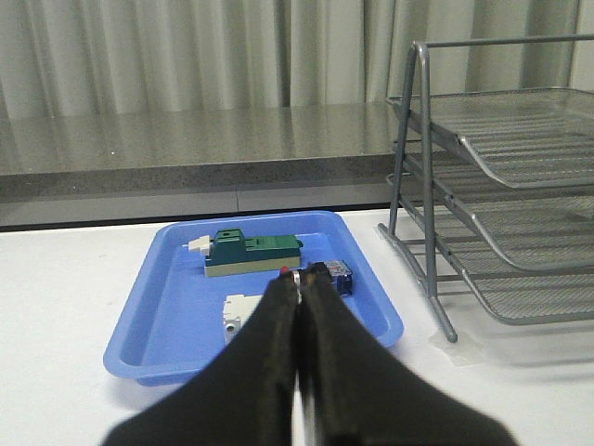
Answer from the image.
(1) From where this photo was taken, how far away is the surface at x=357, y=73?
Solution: 4.2 feet
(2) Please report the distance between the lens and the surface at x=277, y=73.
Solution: 4.2 feet
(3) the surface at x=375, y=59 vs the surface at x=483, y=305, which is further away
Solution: the surface at x=375, y=59
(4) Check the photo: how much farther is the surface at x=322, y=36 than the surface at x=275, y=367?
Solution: 3.9 feet
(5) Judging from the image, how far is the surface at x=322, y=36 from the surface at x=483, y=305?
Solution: 3.4 feet
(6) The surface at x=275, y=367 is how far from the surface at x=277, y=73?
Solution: 4.1 feet
